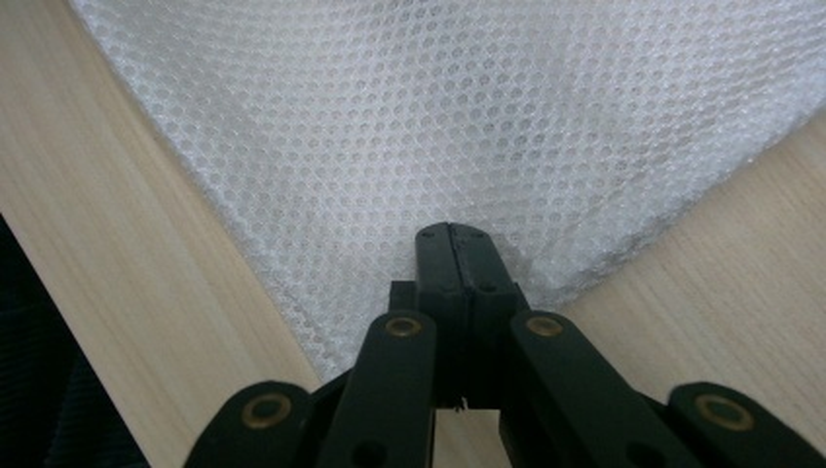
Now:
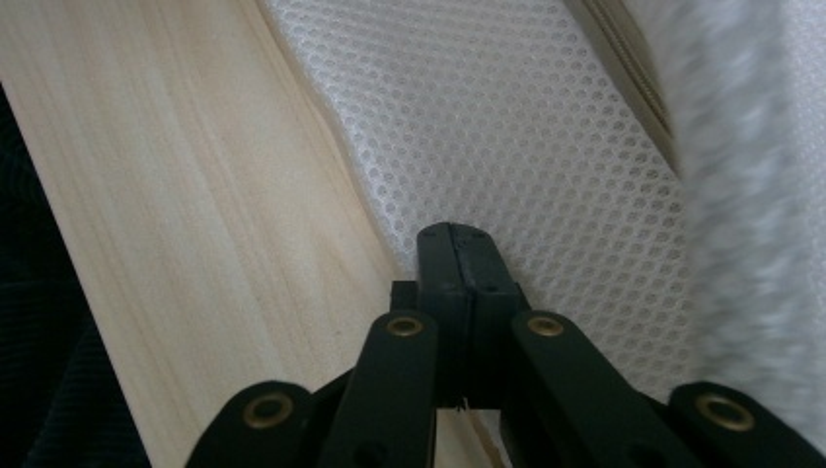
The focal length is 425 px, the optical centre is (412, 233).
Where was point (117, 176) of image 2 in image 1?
[67, 192]
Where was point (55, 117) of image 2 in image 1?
[0, 147]
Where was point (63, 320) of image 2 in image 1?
[57, 338]
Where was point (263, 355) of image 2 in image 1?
[226, 337]
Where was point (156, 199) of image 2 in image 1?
[106, 208]
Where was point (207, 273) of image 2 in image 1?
[163, 269]
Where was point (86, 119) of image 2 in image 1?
[29, 144]
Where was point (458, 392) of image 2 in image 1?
on the gripper
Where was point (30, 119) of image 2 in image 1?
out of view
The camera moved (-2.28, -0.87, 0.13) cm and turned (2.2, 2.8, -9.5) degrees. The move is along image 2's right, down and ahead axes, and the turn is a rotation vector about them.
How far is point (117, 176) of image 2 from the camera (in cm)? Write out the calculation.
Same point in image 1: (67, 192)
Lens distortion: small
Corrected for the turn = (67, 192) rotated by (-2.2, -2.8, 9.5) degrees = (44, 147)
Disparity in x = 44 - 117 = -73 px
Pixels from centre = 44 - 412 = -368 px
Depth = (focal length · move right - pixels from centre · move ahead) / disparity = (425 · (-2.28) - (-368) · 0.13) / (-73) = (-969 - (-47.84)) / (-73) = -921.16 / (-73) = 12.6 cm
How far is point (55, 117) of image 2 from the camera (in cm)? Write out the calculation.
Same point in image 1: (0, 147)
Lens distortion: small
Corrected for the turn = (0, 147) rotated by (-2.2, -2.8, 9.5) degrees = (-18, 89)
Disparity in x = -18 - 55 = -73 px
Pixels from centre = -18 - 412 = -430 px
Depth = (focal length · move right - pixels from centre · move ahead) / disparity = (425 · (-2.28) - (-430) · 0.13) / (-73) = (-969 - (-55.9)) / (-73) = -913.1 / (-73) = 12.5 cm
